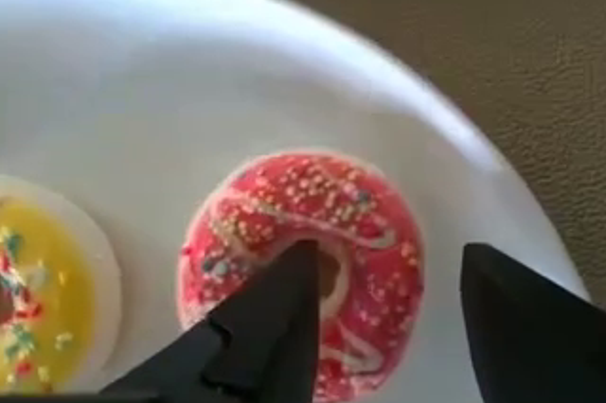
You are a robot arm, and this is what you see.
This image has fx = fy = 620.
- Tell me the sideways offset of the red donut at <383, 277> relative to the end effector. (Unit: m) Number only. Use signs: + is right.
= -0.003
